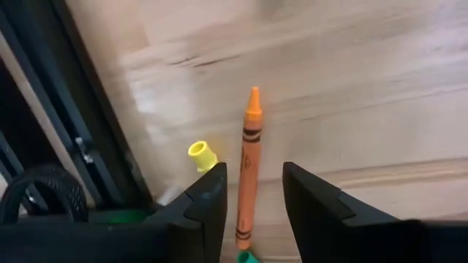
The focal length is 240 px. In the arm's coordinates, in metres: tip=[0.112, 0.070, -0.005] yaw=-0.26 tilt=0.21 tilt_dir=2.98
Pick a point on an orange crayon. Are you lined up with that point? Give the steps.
Orange crayon: pixel (249, 172)
Spot straight below the gripper: (257, 173)
Offset right in the picture ≈ -0.004 m
Offset up in the picture ≈ 0.001 m
Picture right, in the arm's axes = (cos(yaw), sin(yaw)) = (cos(-0.26), sin(-0.26)) = (0.966, -0.257)
Picture up, in the arm's axes = (-sin(yaw), cos(yaw)) = (0.257, 0.966)
Move = offset right · picture right + offset up · picture up = -0.004 · (0.966, -0.257) + 0.001 · (0.257, 0.966) = (-0.004, 0.002) m
New position = tip + move = (0.112, 0.070) + (-0.004, 0.002) = (0.108, 0.072) m
Length of the move = √((-0.004)² + 0.002²) = 0.004 m
Lined up (within 0.02 m)? 0.004 < 0.02, so yes
